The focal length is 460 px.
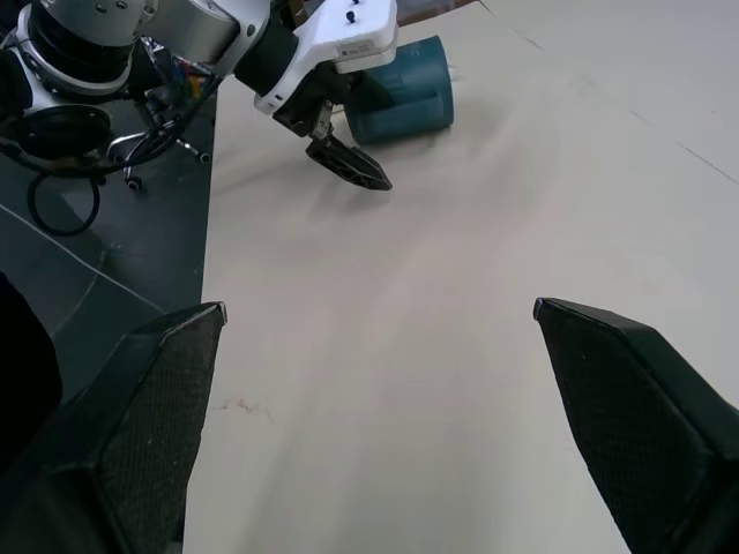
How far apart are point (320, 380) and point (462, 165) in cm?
22.3

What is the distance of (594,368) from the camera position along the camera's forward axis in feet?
0.260

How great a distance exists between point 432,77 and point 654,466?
1.164 feet

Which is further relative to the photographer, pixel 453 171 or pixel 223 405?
pixel 453 171

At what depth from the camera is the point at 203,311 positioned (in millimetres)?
93

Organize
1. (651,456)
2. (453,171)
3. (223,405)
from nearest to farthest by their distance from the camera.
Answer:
1. (651,456)
2. (223,405)
3. (453,171)

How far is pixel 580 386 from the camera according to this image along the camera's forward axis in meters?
0.085

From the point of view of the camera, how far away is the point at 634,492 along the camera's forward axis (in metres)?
0.068

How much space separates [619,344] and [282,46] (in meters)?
0.298

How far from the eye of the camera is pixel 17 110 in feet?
0.957

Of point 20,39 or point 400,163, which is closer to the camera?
point 20,39

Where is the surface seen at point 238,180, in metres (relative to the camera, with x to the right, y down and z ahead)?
(-0.124, -0.095, 0.452)

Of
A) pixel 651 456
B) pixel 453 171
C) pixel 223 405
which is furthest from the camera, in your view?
pixel 453 171

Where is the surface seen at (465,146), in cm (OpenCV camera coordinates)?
(9.1, -11.6, 40.6)

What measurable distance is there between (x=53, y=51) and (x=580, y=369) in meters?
0.346

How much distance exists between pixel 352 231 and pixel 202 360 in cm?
28.0

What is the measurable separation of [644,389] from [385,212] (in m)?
0.313

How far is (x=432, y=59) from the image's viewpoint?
0.363 meters

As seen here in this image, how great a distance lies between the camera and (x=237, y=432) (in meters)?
0.263

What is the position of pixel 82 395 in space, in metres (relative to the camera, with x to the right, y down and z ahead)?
(-0.039, 0.017, 0.062)

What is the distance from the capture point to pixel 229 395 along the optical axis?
280 mm

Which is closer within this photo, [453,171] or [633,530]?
[633,530]

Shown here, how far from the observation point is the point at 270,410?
26.8cm
